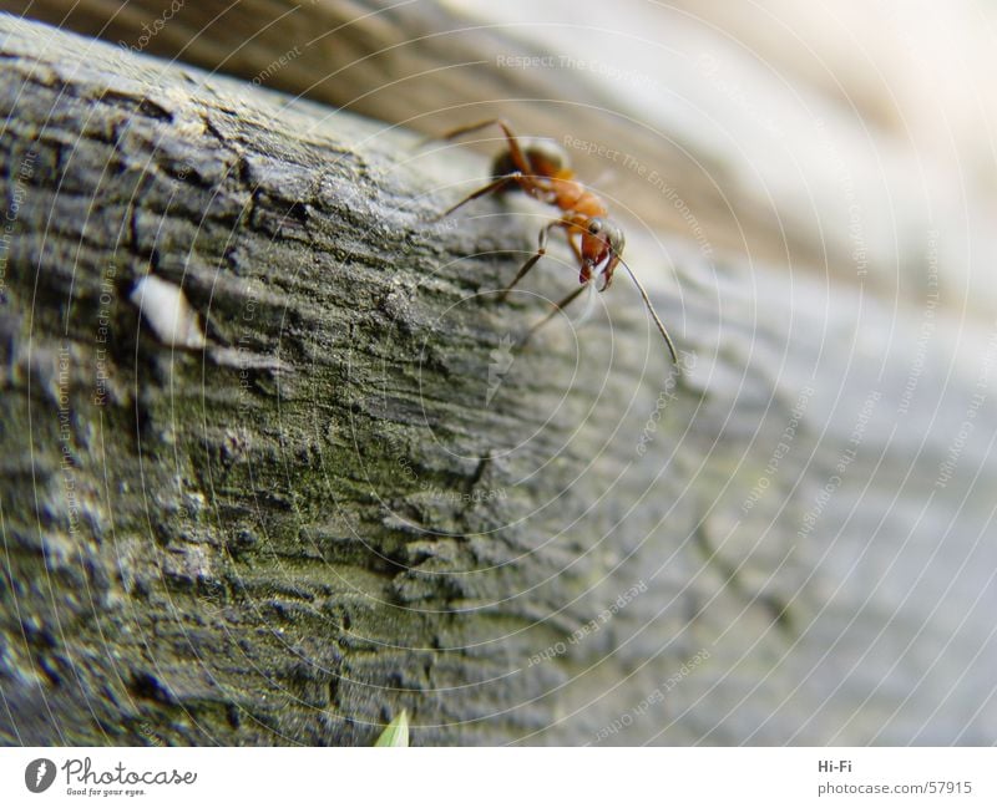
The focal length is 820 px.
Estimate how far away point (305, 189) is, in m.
0.025
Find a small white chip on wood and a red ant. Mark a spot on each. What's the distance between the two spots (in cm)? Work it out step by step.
Small white chip on wood: at (168, 313), depth ≈ 2.4 cm
Red ant: at (575, 218), depth ≈ 3.0 cm
Difference across the image ≈ 1.3 cm
Depth difference = 3.0 - 2.4 = 0.6 cm
Straight-line distance = sqrt(difference across the image^2 + depth difference^2) = sqrt(1.3^2 + 0.6^2) = 1.4 cm
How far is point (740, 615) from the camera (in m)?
0.034
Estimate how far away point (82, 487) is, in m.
0.024
